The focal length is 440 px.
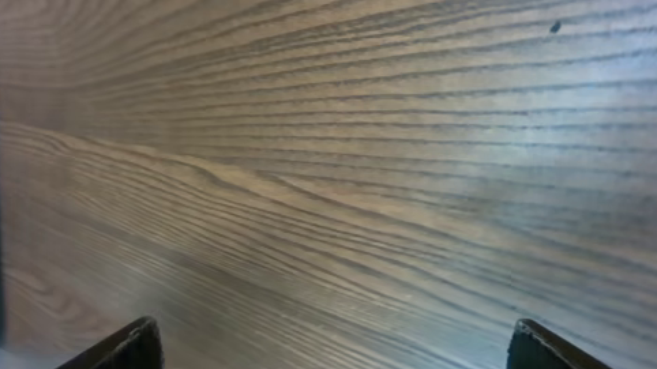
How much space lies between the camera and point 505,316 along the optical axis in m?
0.200

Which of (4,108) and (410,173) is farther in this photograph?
(4,108)

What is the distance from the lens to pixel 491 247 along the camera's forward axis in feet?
0.657

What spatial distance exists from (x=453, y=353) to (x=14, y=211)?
19.46 inches

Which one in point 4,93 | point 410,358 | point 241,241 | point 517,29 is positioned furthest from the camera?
point 4,93

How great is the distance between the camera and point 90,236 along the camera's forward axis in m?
0.398

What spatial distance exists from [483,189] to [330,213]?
0.280 feet

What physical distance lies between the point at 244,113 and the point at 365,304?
0.136 meters

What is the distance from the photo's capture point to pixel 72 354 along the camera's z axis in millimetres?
445

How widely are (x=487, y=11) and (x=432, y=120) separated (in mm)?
53

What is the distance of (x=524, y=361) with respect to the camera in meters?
0.087

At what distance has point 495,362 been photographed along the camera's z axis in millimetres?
204

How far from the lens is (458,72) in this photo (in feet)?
0.659

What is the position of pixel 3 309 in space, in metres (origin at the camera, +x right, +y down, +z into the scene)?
(-0.393, 0.152, 0.534)

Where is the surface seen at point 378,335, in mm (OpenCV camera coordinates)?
(27, 82, 239)

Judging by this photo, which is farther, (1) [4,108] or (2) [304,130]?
(1) [4,108]

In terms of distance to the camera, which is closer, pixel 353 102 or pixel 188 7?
pixel 353 102

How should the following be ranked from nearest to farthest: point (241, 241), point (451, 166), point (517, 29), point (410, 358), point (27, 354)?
point (517, 29) < point (451, 166) < point (410, 358) < point (241, 241) < point (27, 354)

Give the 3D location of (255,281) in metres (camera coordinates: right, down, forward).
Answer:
(-0.047, 0.062, 0.286)

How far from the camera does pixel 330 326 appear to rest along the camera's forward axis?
0.840 ft

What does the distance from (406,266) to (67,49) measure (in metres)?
0.355

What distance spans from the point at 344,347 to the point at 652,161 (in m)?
0.176

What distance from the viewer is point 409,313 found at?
227 millimetres
